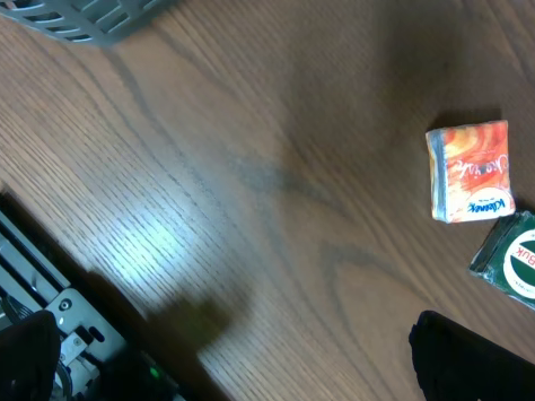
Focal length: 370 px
Determine whether the teal packet at x=531, y=259 is within 60 centimetres of the end-effector fingertips. (Y/N)
Answer:
Y
